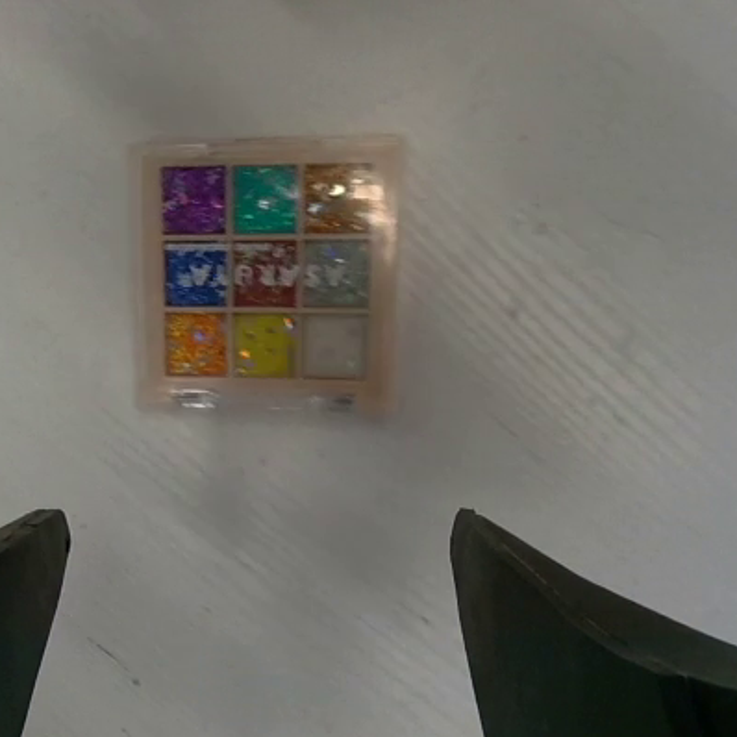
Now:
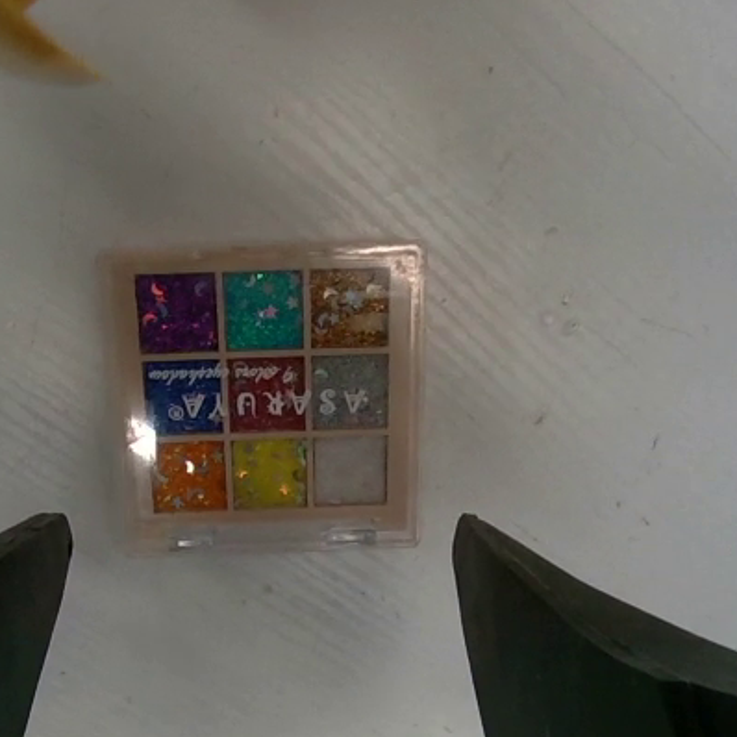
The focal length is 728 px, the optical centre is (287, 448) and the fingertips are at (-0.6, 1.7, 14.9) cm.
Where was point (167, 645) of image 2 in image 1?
[172, 505]
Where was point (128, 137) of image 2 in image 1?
[163, 55]
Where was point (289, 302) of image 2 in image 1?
[287, 193]
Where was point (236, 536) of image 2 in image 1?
[234, 400]
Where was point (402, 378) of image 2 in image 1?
[381, 263]
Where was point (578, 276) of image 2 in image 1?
[549, 180]
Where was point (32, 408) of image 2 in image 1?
[77, 284]
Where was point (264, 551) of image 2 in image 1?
[258, 416]
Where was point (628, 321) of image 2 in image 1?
[598, 223]
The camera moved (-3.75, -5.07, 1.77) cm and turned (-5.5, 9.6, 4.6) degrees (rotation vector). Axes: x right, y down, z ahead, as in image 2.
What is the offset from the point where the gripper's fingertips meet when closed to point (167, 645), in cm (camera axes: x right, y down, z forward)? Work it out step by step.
Same point in image 1: (172, 505)
Lens distortion: small
Without the rotation = (172, 505) rotated by (5.5, -9.6, -4.6) degrees = (45, 450)
Shift in y = 450 - 645 = -195 px
Pixels from centre = 450 - 448 = 2 px
Depth = (focal length * move down - pixels from centre * move ahead) / shift = (728 * (-5.07) - 2 * 1.77) / (-195) = (-3690.96 - 3.54) / (-195) = -3694.5 / (-195) = 18.9 cm
Right of the camera = (x - centre x) * depth / focal length = (167 - 287) * 18.9 / 728 = -3.1 cm
Down from the camera = (y - centre y) * depth / focal length = (645 - 448) * 18.9 / 728 = 5.1 cm
Offset = (right, down, depth) - fingertips = (-3.1, 5.1, 18.9) - (-0.6, 1.7, 14.9) = (-2.5, 3.4, 4.0) cm
Between the fingers? no
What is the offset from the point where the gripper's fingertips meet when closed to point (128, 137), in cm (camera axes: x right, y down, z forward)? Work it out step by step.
Same point in image 1: (163, 55)
Lens distortion: small
Without the rotation = (163, 55) rotated by (5.5, -9.6, -4.6) degrees = (-18, -46)
Shift in y = -46 - 137 = -183 px
Pixels from centre = -46 - 448 = -494 px
Depth = (focal length * move down - pixels from centre * move ahead) / shift = (728 * (-5.07) - (-494) * 1.77) / (-183) = (-3690.96 - (-874.38)) / (-183) = -2816.58 / (-183) = 15.4 cm
Right of the camera = (x - centre x) * depth / focal length = (128 - 287) * 15.4 / 728 = -3.4 cm
Down from the camera = (y - centre y) * depth / focal length = (137 - 448) * 15.4 / 728 = -6.6 cm
Offset = (right, down, depth) - fingertips = (-3.4, -6.6, 15.4) - (-0.6, 1.7, 14.9) = (-2.8, -8.3, 0.5) cm
Between the fingers? no
